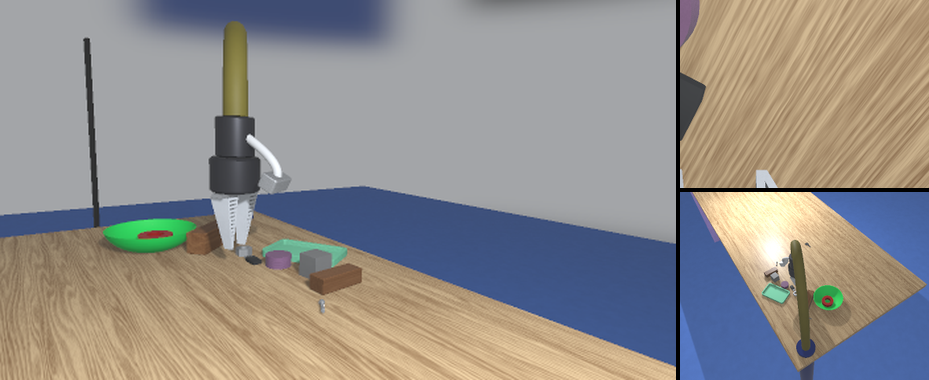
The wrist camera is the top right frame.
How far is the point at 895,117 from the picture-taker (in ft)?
0.523

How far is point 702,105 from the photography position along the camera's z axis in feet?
0.468

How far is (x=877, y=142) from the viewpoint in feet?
0.534

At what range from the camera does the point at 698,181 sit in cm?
15.7

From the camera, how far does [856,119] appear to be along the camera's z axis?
0.157m

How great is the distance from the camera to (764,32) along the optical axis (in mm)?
136

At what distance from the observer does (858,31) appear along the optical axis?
0.466ft

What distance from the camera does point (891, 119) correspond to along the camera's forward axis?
15.9 cm
